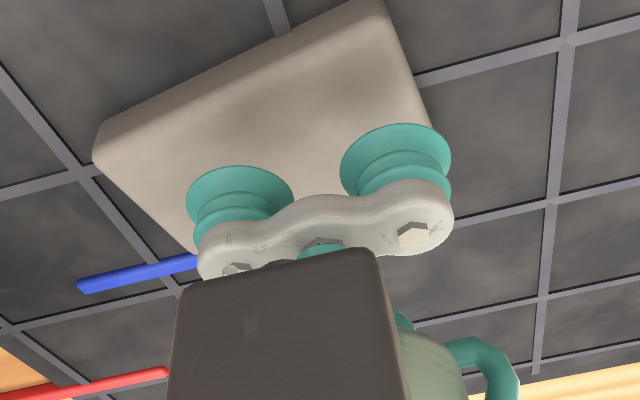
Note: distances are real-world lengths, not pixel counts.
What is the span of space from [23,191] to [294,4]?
141 mm

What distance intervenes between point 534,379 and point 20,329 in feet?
1.195

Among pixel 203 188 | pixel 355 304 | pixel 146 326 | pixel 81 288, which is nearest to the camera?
pixel 355 304

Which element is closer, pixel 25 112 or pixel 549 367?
pixel 25 112

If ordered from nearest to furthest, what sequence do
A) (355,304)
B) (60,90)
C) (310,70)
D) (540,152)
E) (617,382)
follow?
(355,304), (310,70), (60,90), (540,152), (617,382)

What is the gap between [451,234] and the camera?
0.269 metres

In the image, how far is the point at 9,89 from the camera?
7.28 inches

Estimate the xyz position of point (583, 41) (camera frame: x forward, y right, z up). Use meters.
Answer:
(0.192, 0.098, 0.059)

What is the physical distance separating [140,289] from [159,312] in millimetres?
24

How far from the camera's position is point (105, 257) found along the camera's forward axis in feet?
0.844

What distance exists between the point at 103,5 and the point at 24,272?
0.513ft

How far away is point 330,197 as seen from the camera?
0.438 feet

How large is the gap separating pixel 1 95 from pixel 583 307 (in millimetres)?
340

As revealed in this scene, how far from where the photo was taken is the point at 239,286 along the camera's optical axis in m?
0.077

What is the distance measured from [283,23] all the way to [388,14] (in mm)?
36

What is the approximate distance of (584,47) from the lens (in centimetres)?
19.7

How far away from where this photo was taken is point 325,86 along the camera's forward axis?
0.571 ft

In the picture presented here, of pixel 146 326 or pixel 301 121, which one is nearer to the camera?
pixel 301 121

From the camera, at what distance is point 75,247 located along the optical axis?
0.250 metres

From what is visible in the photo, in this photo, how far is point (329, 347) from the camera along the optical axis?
0.067m

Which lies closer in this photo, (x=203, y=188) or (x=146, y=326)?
(x=203, y=188)

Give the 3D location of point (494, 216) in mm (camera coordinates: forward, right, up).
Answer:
(259, 88, -8)

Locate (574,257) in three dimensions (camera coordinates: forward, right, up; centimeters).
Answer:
(29.4, 14.5, -3.3)
